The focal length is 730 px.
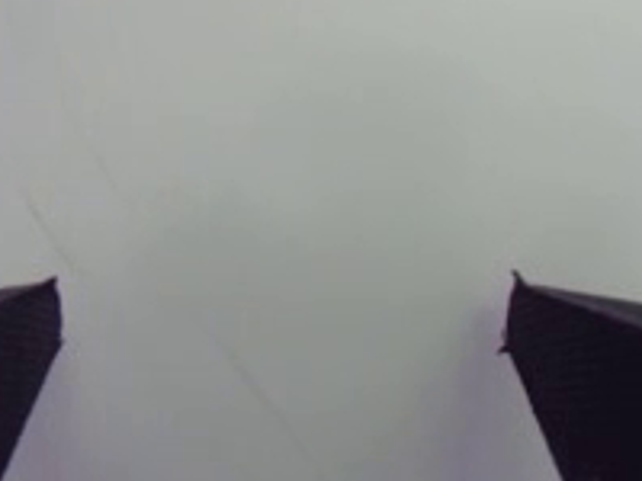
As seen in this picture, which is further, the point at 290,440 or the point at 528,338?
the point at 290,440

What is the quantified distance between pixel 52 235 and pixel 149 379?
0.111ft

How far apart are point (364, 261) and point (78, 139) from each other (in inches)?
2.30

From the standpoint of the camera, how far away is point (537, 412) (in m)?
0.103

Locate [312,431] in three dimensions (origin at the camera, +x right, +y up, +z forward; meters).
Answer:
(-0.001, -0.037, 0.136)

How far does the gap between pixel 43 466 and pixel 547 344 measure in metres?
0.107

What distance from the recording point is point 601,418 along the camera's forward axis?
0.084 m

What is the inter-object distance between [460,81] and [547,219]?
2.9 cm

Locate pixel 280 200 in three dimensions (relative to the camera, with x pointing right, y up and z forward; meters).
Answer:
(-0.007, 0.007, 0.130)

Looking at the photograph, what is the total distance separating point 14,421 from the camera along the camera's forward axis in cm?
9.7

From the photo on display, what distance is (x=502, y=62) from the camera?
0.399ft

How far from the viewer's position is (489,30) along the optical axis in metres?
0.121

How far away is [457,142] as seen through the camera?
0.125 m

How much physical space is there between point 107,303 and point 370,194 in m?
0.055

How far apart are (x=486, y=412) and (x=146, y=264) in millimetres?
69

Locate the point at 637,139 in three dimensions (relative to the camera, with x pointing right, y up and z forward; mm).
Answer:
(57, 16, 121)

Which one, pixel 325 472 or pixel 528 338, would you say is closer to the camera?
pixel 528 338

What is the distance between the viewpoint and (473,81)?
0.123m

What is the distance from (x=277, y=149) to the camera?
0.128 metres

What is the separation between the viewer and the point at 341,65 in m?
0.125
